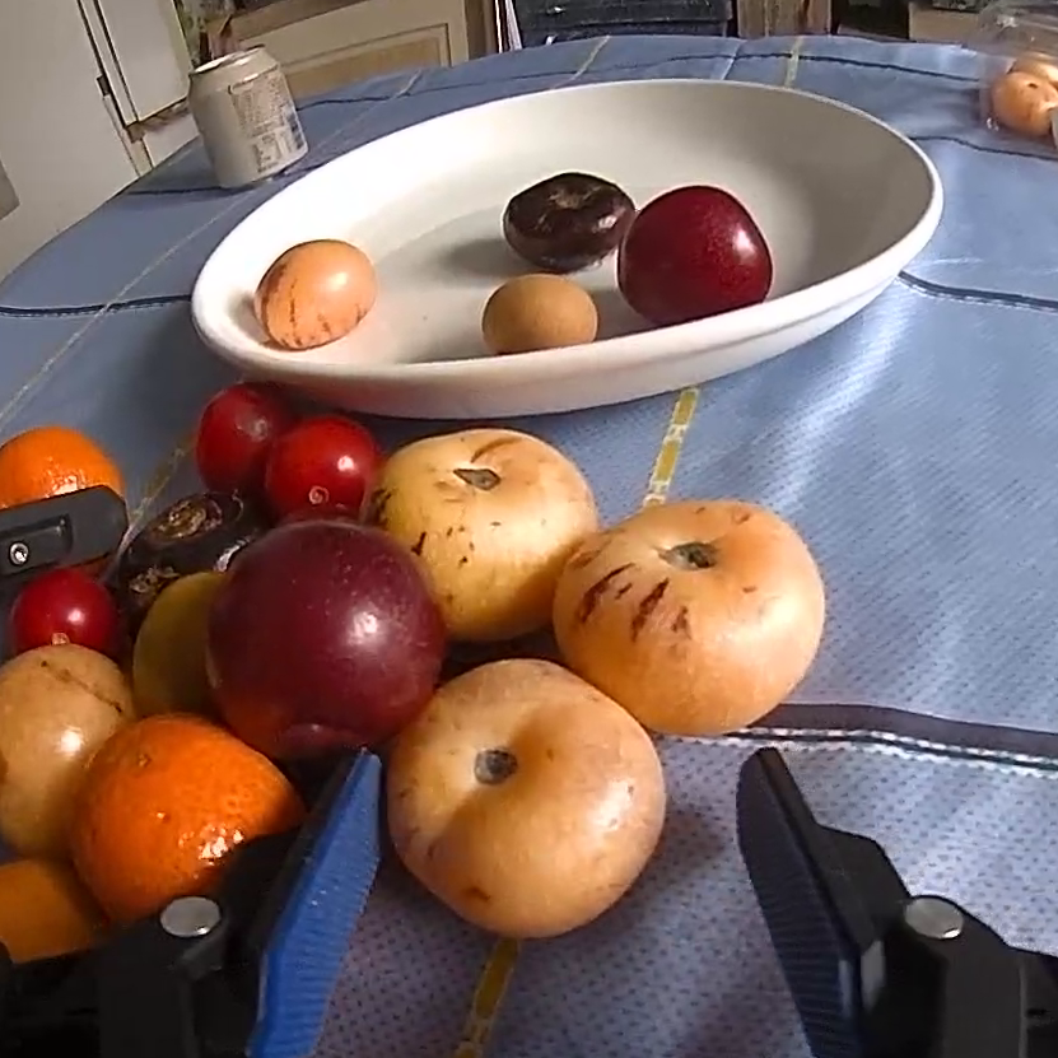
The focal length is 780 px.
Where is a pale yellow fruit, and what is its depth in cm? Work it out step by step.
Location: (527, 798)
Endpoints: (421, 710), (629, 888)
Apparent size = sqrt((629 - 421)^2 + (888 - 710)^2) = 274 px
Real size: about 4.1 cm
Distance = focal length * real size / apparent size = 780 * 4.1 / 274 = 11.7 cm
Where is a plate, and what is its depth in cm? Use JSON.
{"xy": [826, 155], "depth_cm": 26.4}
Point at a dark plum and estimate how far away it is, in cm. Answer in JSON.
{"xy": [324, 633], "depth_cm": 10.7}
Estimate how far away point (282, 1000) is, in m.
0.064
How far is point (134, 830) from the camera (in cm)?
9.7
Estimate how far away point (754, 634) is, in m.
0.120
